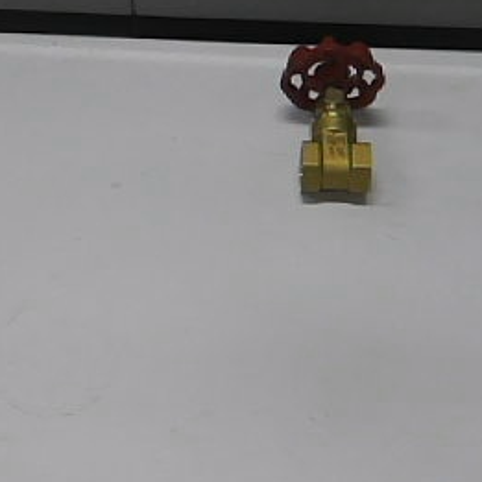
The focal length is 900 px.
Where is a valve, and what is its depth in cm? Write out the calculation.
Position in the image: (331, 76)
Edges: (333, 39), (333, 191)
Span in the image = 191 − 39 = 152 px
Real span ≈ 7.4 cm
Depth = focal length × real span ÷ span in the image = 900 × 7.4 ÷ 152 = 43.8 cm
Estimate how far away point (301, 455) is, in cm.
36.4
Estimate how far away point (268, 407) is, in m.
0.376
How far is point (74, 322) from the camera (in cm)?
39.4
